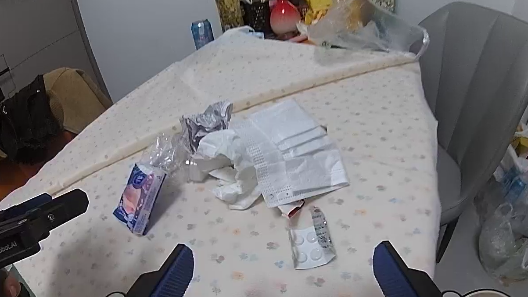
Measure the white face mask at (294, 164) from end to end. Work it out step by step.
Physical size ≈ 10.3 cm
Edge pixels: (272, 105), (307, 197)
Size in the image = √((307 − 272)² + (197 − 105)²) = 98 px
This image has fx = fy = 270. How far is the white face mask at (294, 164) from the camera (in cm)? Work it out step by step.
Distance = focal length × physical size / size in the image = 270 × 10.3 / 98 = 28.4 cm
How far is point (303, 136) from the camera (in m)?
0.27
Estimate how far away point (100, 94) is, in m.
0.69
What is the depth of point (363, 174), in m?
0.29
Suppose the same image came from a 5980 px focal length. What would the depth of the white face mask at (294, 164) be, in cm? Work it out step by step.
Distance = focal length × physical size / size in the image = 5980 × 10.3 / 98 = 628.5 cm
